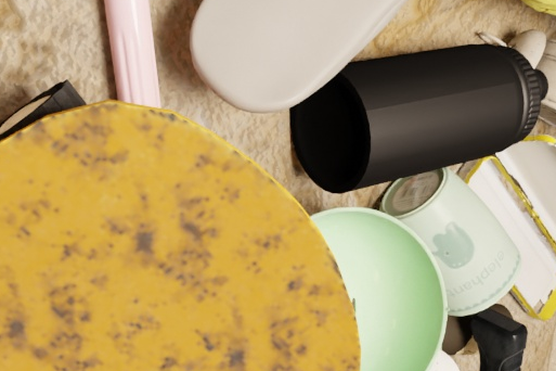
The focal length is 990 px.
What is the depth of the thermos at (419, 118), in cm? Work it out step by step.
Edges: (290, 139), (546, 77)
Physical size across the view ≈ 19.3 cm
Apparent size = √((546 − 290)² + (139 − 77)²) = 263 px
Distance = focal length × physical size ÷ apparent size = 990 × 19.3 ÷ 263 = 72.7 cm
